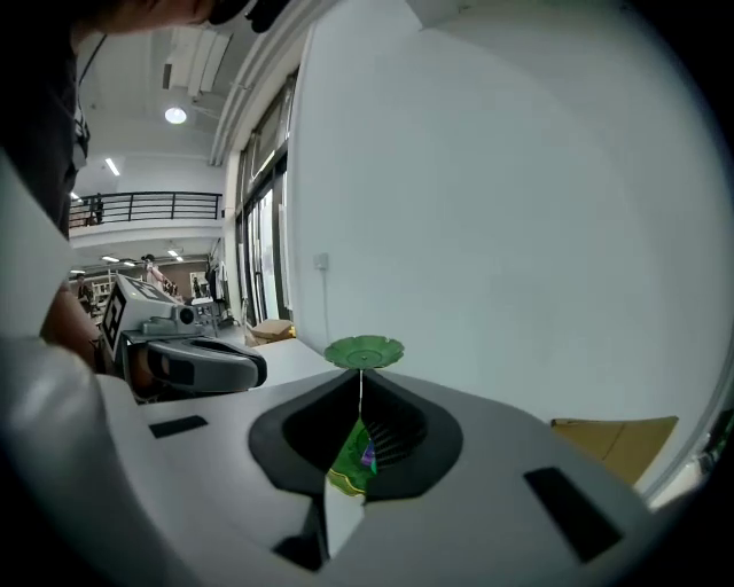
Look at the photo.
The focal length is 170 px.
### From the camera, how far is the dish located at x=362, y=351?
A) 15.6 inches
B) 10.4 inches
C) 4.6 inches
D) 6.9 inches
A

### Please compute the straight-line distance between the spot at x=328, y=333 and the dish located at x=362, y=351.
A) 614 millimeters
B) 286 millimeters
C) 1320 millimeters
A

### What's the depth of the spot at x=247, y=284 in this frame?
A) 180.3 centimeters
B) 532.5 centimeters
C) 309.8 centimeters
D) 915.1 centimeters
C

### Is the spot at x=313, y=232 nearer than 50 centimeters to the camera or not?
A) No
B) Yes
A

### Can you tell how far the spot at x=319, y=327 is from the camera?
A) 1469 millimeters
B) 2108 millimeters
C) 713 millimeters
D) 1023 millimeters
D

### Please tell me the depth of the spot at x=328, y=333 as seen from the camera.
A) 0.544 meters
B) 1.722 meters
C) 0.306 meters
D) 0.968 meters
D

